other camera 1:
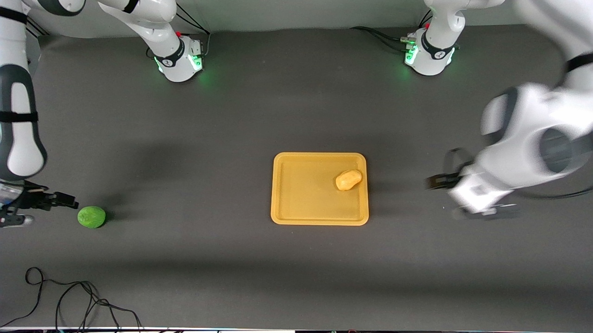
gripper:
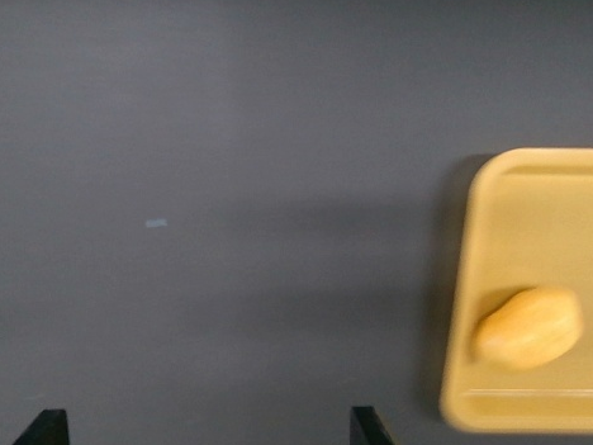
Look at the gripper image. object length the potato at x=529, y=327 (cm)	10.2
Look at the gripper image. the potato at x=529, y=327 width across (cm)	6.1
